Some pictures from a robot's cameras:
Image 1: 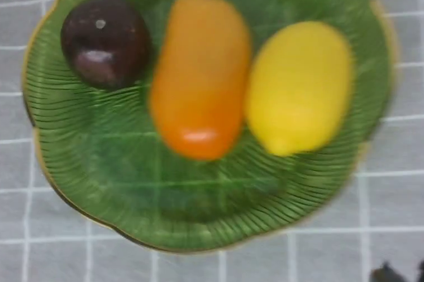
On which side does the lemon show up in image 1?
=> right
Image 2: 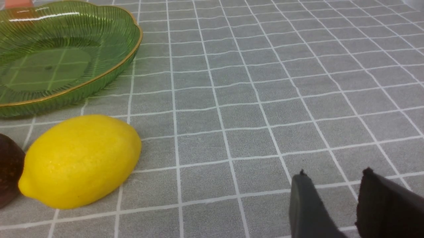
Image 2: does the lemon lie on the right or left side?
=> left
